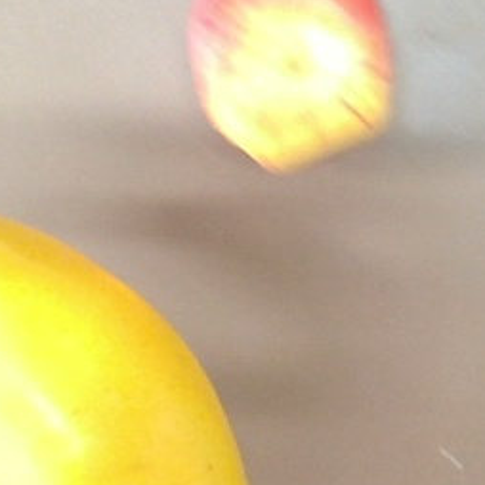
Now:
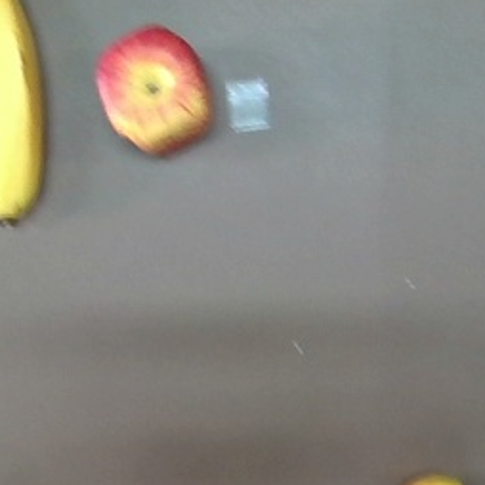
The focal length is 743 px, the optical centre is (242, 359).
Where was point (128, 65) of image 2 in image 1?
[257, 20]
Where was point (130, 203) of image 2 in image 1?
[223, 227]
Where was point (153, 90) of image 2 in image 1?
[299, 71]
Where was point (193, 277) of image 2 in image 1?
[309, 346]
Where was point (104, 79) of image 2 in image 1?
[208, 40]
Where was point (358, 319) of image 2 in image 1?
out of view
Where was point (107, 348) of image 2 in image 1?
hidden
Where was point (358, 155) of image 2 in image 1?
out of view
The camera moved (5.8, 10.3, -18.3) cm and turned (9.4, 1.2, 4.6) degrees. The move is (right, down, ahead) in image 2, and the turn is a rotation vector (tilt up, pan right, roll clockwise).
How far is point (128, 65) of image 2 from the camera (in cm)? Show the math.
Same point in image 1: (257, 20)
Lens distortion: small
With the camera's turn undone = (257, 20) rotated by (-9.4, -1.2, -4.6) degrees = (220, 159)
Parallax in y = 159 - 65 = 94 px
Pixels from centre = 159 - 359 = -200 px
Depth = (focal length * move down - pixels from centre * move ahead) / parallax = (743 * 10.3 - (-200) * (-18.3)) / 94 = (7652.9 - 3660) / 94 = 3992.9 / 94 = 42.5 cm
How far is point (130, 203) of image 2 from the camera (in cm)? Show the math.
Same point in image 1: (223, 227)
Lens distortion: small
With the camera's turn undone = (223, 227) rotated by (-9.4, -1.2, -4.6) degrees = (202, 353)
Parallax in y = 353 - 203 = 150 px
Pixels from centre = 353 - 359 = -6 px
Depth = (focal length * move down - pixels from centre * move ahead) / parallax = (743 * 10.3 - (-6) * (-18.3)) / 150 = (7652.9 - 109.8) / 150 = 7543.1 / 150 = 50.3 cm
